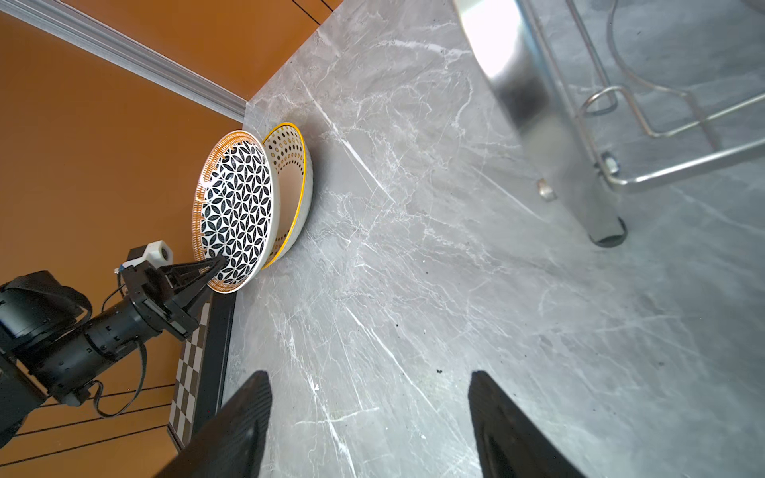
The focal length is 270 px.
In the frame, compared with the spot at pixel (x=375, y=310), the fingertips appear lower.
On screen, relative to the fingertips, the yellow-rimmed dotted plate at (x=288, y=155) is higher.
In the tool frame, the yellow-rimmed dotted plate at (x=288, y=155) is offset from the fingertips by 5.4 inches left, 0.1 inches up and 14.3 inches forward.
